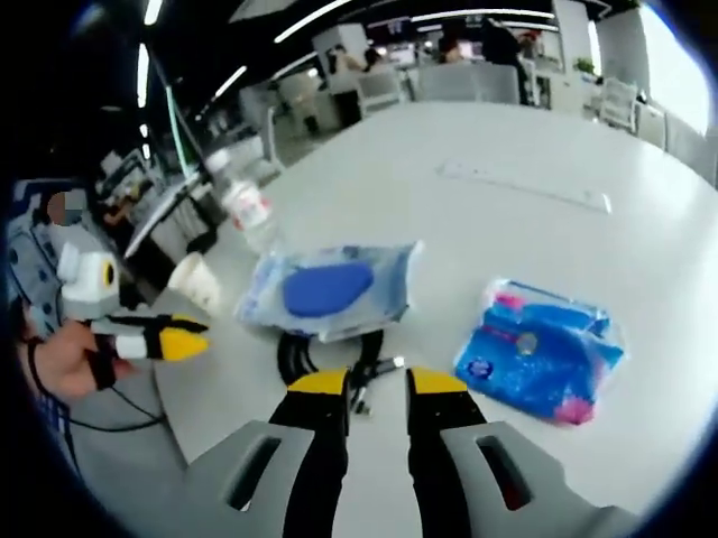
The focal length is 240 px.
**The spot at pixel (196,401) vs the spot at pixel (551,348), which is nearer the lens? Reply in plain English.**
The spot at pixel (551,348) is closer.

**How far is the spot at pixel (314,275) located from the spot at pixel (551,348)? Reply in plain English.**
Close to 0.249 m.

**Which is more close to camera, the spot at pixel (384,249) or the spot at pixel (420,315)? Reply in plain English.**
I'd say the spot at pixel (420,315).

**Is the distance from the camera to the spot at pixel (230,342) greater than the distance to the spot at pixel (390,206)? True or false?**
false

